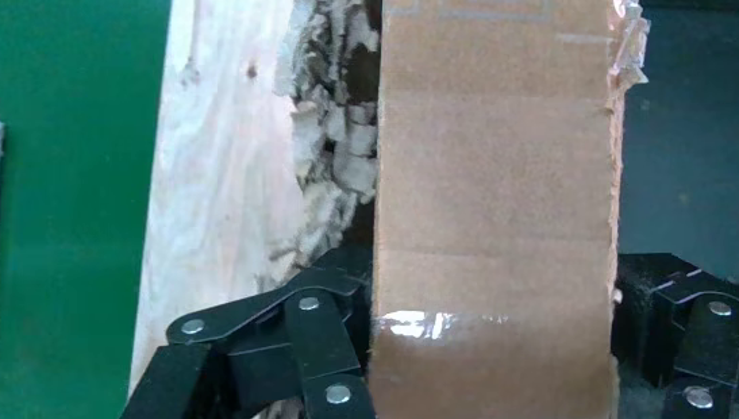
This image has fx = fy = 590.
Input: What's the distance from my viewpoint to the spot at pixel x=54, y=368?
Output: About 0.425 metres.
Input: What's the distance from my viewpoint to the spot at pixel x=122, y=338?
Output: About 0.410 metres.
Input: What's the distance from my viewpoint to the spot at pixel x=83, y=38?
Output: About 0.399 metres.
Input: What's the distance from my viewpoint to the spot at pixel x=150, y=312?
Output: About 0.399 metres.
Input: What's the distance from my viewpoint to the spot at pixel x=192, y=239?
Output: About 0.387 metres.
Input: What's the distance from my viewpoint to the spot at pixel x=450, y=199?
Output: About 0.130 metres.
